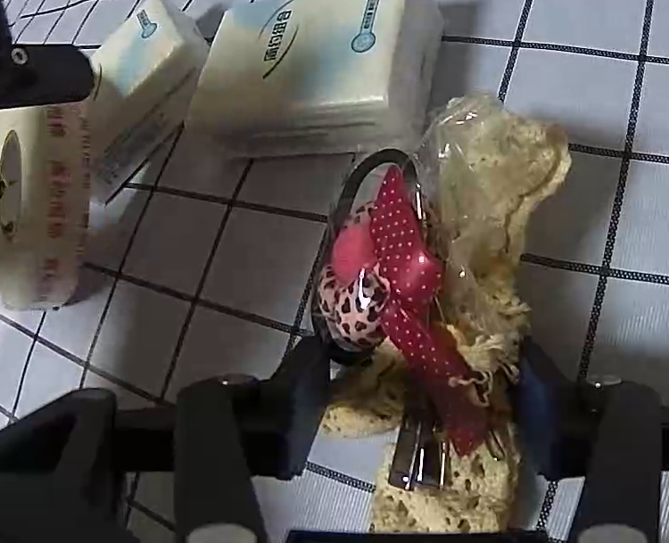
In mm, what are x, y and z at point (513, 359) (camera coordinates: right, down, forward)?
(32, 17, 119)

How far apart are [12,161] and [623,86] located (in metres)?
0.221

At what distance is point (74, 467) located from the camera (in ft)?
0.246

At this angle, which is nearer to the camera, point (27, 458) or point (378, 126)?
point (27, 458)

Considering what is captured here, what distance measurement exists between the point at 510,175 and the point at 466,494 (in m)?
0.063

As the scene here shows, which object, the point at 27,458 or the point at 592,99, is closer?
the point at 27,458

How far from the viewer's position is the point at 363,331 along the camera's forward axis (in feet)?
0.412

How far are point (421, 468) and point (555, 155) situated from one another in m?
0.068

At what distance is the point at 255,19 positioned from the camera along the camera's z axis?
0.207 metres

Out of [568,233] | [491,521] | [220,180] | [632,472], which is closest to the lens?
[632,472]

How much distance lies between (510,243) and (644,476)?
6.7 centimetres

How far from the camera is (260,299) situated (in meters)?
0.199

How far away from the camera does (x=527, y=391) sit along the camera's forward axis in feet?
0.364

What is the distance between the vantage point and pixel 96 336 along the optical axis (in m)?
0.229

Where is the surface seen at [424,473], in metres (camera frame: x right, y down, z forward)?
(0.016, 0.039, 0.123)

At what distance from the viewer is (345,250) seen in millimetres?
131

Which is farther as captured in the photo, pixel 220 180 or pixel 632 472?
pixel 220 180

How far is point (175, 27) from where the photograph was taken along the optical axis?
0.228 m

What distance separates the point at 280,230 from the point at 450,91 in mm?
67

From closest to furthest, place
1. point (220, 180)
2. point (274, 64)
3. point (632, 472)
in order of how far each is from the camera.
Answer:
1. point (632, 472)
2. point (274, 64)
3. point (220, 180)

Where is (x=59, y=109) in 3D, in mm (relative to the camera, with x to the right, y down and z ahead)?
(-92, -50, 201)

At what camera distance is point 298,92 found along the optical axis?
187mm

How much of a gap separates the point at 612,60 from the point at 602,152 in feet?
0.106
